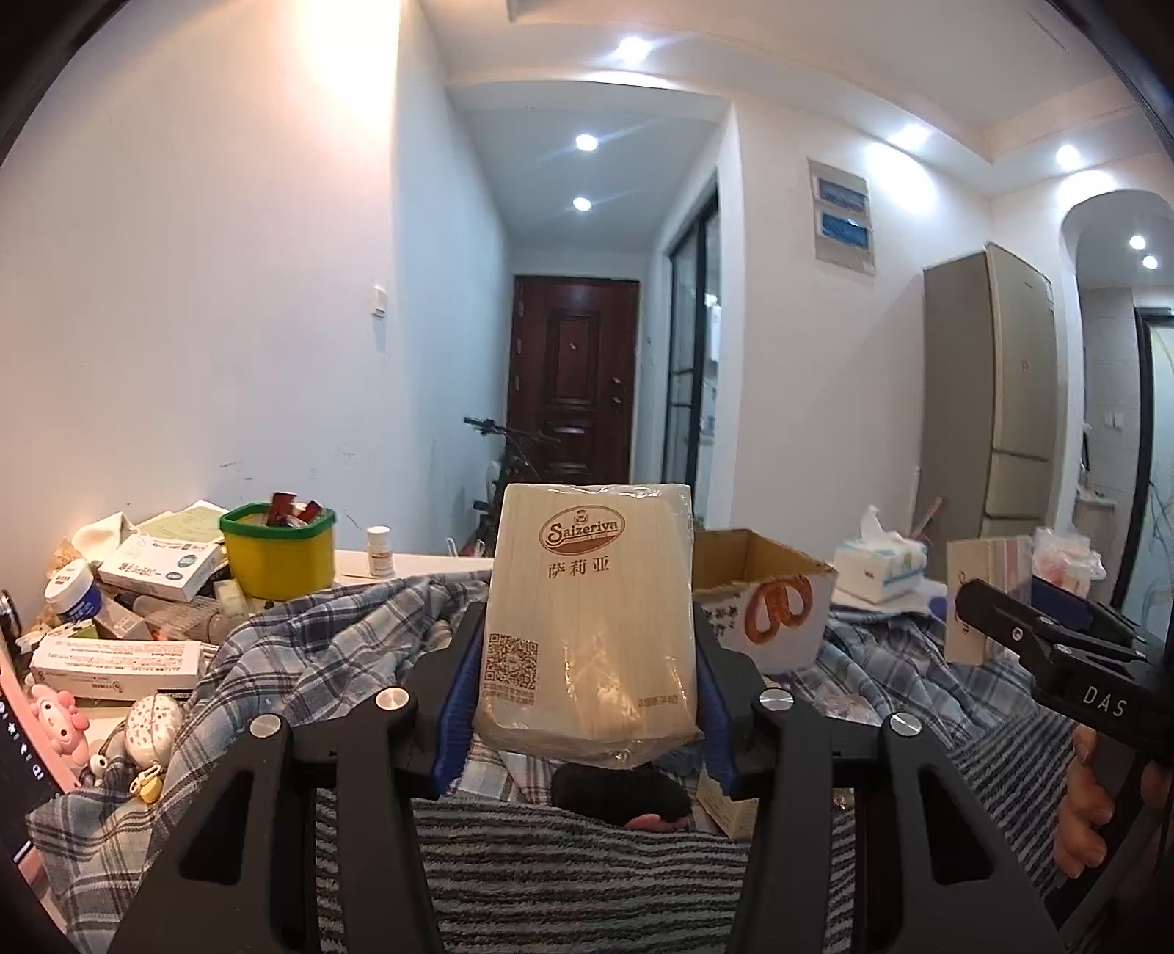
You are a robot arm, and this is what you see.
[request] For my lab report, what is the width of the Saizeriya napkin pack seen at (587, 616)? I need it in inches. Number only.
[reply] 1.9
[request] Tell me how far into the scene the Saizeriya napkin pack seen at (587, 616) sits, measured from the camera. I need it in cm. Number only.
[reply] 9.9
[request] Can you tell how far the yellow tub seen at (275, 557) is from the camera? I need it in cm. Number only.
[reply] 38.8
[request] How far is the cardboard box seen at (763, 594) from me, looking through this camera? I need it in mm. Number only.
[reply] 319
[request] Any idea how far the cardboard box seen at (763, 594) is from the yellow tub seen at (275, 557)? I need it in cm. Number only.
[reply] 46.4
